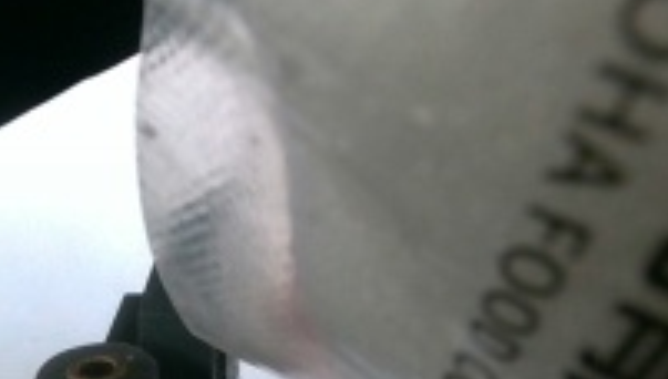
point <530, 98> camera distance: 4.6 cm
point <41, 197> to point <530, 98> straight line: 31.3 cm
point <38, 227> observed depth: 30.9 cm
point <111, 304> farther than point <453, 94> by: 22.2 cm
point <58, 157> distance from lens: 34.0 cm
